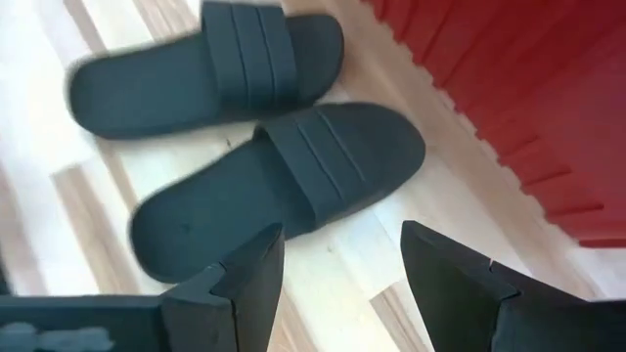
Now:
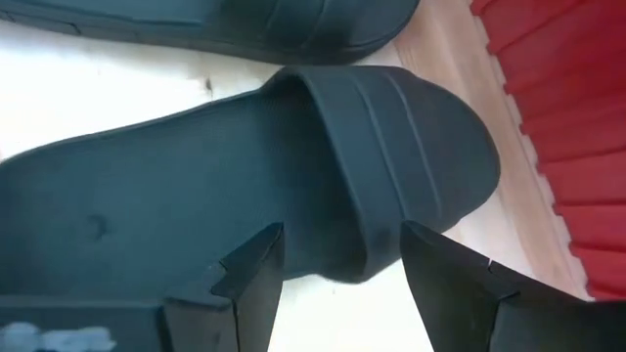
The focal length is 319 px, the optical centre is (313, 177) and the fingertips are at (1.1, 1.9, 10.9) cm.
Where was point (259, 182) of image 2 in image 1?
[263, 190]
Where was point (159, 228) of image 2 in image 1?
[215, 223]
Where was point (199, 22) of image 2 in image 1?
[209, 115]
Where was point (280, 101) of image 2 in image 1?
[264, 142]
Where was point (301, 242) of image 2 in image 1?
[291, 218]
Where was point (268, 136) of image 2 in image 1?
[262, 162]
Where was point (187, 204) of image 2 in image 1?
[227, 209]
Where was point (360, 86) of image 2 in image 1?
[300, 126]
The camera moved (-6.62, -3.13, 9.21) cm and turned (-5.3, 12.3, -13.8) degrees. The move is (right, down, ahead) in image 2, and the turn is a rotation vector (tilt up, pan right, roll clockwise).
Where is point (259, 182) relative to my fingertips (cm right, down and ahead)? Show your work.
Match in image 1: (263, 190)
Lens distortion: small
With the camera's turn undone = (263, 190) rotated by (5.3, -12.3, 13.8) degrees = (192, 139)
Disparity in x = 192 - 259 = -67 px
Pixels from centre = 192 - 313 = -121 px
Depth = (focal length × move right - pixels from centre × move ahead) / disparity = (319 × (-6.62) - (-121) × 9.21) / (-67) = (-2111.78 - (-1114.41)) / (-67) = -997.37 / (-67) = 14.9 cm
Right of the camera = (x - centre x) × depth / focal length = (259 - 313) × 14.9 / 319 = -2.5 cm
Down from the camera = (y - centre y) × depth / focal length = (182 - 177) × 14.9 / 319 = 0.2 cm
From the fingertips = (right, down, depth) - fingertips = (-2.5, 0.2, 14.9) - (1.1, 1.9, 10.9) = (-3.6, -1.7, 4.0) cm
Between the fingers? no
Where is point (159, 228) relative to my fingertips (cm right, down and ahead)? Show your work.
Match in image 1: (215, 223)
Lens distortion: small
With the camera's turn undone = (215, 223) rotated by (5.3, -12.3, 13.8) degrees = (129, 161)
Disparity in y = 161 - 228 = -67 px
Pixels from centre = 161 - 177 = -16 px
Depth = (focal length × move down - pixels from centre × move ahead) / disparity = (319 × (-3.13) - (-16) × 9.21) / (-67) = (-998.47 - (-147.36)) / (-67) = -851.11 / (-67) = 12.7 cm
Right of the camera = (x - centre x) × depth / focal length = (159 - 313) × 12.7 / 319 = -6.1 cm
Down from the camera = (y - centre y) × depth / focal length = (228 - 177) × 12.7 / 319 = 2.0 cm
From the fingertips = (right, down, depth) - fingertips = (-6.1, 2.0, 12.7) - (1.1, 1.9, 10.9) = (-7.2, 0.1, 1.8) cm
Between the fingers? no
